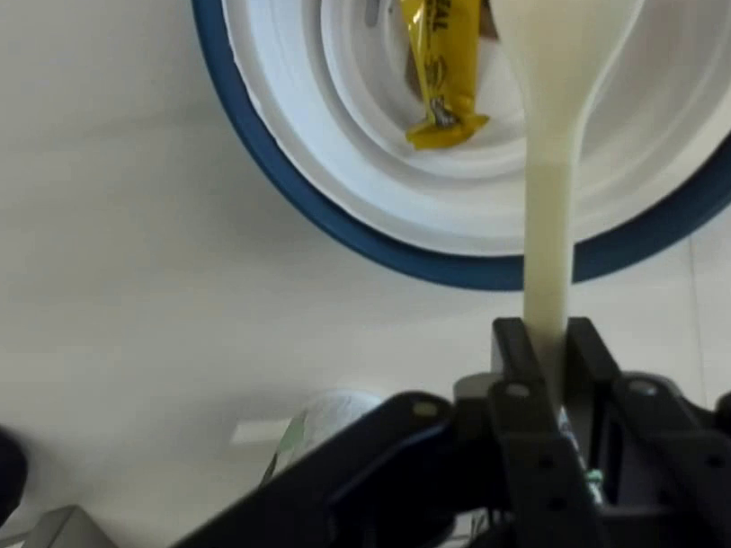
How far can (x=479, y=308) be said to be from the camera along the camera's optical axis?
29.6 cm

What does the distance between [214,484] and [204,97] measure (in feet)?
0.72

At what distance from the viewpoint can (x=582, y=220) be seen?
209mm

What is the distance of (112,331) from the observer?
0.33m

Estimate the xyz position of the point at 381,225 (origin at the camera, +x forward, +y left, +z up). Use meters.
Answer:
(0.214, -0.006, 0.016)

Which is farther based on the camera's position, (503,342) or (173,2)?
(173,2)

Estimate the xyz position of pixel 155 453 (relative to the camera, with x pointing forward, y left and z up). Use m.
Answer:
(0.370, 0.113, -0.097)

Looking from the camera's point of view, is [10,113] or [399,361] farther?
[399,361]

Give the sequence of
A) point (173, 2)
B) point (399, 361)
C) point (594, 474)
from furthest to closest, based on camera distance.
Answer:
point (399, 361)
point (173, 2)
point (594, 474)

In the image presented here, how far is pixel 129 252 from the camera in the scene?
30.5 cm

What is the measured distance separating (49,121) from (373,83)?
14.3cm

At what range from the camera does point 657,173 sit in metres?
0.20

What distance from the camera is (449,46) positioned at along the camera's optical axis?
0.20m

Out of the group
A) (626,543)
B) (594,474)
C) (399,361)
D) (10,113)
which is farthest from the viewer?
(399,361)

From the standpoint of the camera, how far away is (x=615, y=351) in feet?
0.98

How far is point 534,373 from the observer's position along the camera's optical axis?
5.27 inches

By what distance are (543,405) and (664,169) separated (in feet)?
0.37

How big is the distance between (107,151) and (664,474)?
250mm

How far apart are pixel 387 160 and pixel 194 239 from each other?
0.12 meters

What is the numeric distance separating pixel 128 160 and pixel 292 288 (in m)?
0.09

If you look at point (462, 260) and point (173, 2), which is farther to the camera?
point (173, 2)

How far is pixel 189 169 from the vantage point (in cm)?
27.9

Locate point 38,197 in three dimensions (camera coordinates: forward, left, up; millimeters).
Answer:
(296, 138, 33)
